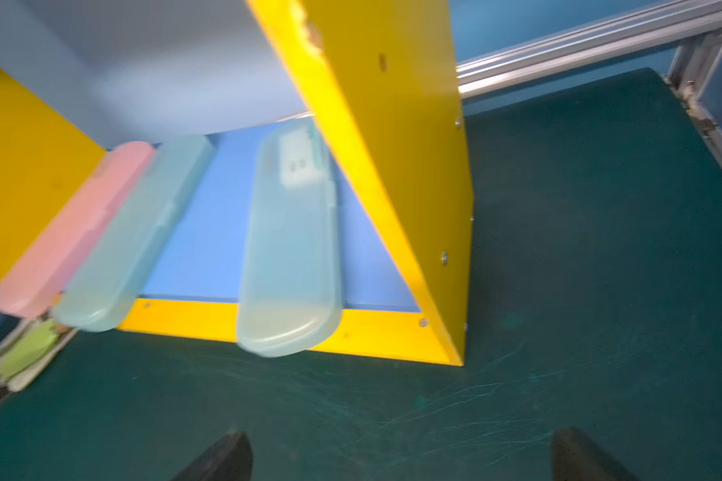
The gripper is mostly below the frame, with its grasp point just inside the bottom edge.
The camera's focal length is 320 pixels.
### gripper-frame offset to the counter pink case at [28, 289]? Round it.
Left 15in / down 3in / forward 8in.

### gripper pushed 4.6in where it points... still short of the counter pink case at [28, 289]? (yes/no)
Yes.

